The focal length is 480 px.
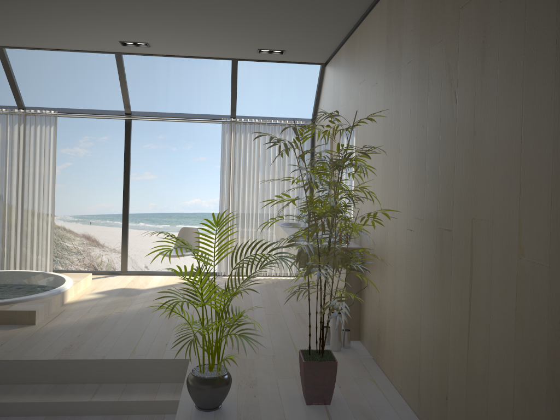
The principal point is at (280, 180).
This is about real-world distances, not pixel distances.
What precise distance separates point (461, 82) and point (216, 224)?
1430mm

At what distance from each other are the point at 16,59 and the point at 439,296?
15.2 meters

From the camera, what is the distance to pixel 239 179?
6.38 meters

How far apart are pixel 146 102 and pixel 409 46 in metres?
14.3

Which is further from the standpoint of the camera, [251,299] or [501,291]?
[251,299]

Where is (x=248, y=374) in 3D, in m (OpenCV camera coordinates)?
(-0.22, 1.30, 3.26)

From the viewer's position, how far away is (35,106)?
1472 cm

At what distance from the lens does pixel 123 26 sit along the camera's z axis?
470cm

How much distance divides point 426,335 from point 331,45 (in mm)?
3368

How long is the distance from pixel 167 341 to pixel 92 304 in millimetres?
1437

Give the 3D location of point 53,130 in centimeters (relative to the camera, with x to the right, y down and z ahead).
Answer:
(-290, -65, 620)

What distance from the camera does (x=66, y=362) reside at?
341cm

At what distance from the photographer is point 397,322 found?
311cm

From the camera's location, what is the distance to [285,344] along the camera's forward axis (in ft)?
12.7

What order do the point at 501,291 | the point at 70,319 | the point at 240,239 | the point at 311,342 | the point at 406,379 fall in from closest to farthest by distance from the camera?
the point at 501,291, the point at 406,379, the point at 311,342, the point at 70,319, the point at 240,239

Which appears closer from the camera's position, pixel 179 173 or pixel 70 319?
pixel 70 319

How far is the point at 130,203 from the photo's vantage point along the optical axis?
53.0 feet

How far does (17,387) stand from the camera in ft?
11.0

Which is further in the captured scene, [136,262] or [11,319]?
[136,262]

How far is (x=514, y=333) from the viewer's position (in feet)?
6.02

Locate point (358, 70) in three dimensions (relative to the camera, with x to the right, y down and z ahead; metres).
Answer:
(0.70, -0.99, 4.33)

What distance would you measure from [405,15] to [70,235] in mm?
14606

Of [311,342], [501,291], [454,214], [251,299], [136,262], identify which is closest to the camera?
[501,291]
